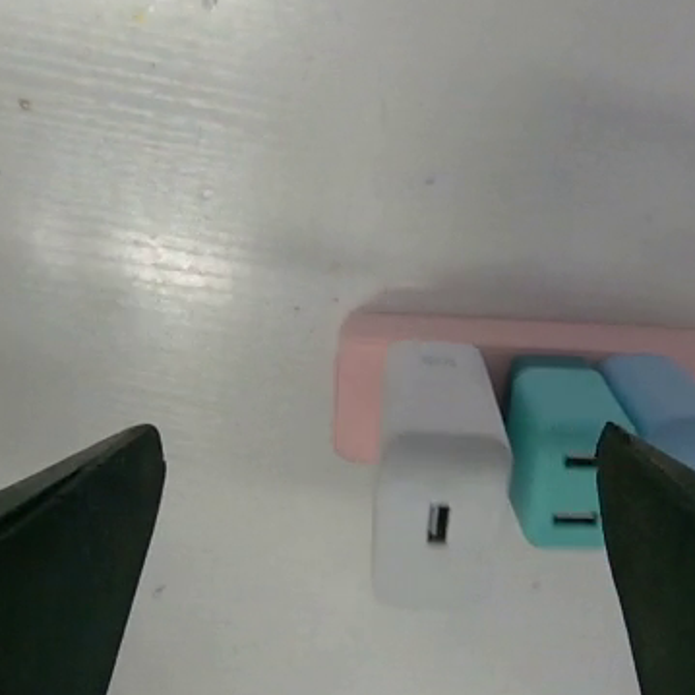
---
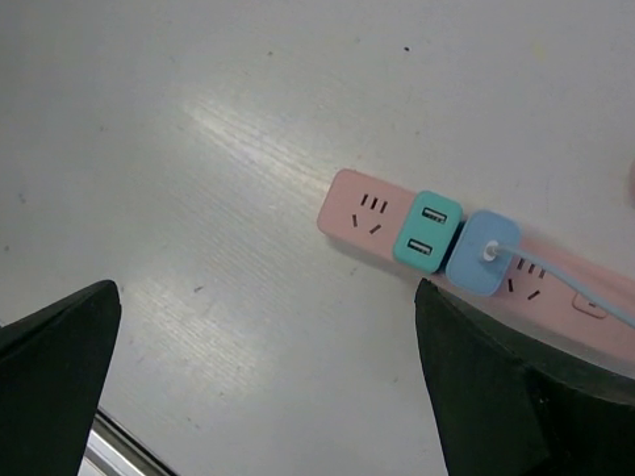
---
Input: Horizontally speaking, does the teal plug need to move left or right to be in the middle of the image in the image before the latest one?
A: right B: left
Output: B
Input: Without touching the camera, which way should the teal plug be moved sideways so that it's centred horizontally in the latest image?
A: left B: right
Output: A
